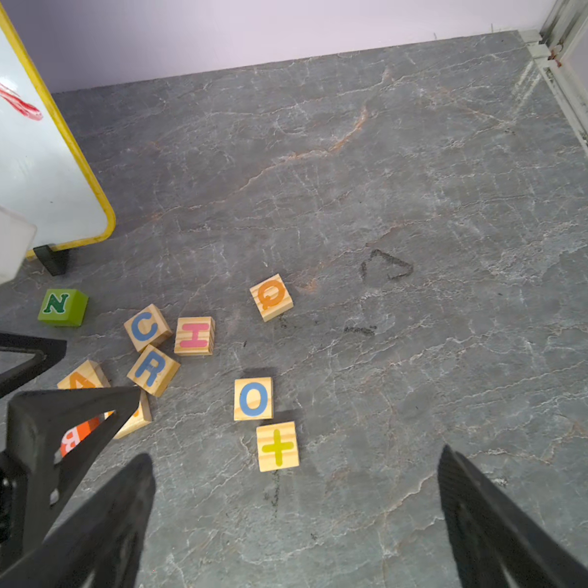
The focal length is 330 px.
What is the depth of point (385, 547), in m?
0.233
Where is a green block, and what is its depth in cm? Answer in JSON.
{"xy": [65, 303], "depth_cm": 30.0}
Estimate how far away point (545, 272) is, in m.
0.302
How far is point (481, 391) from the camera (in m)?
0.267
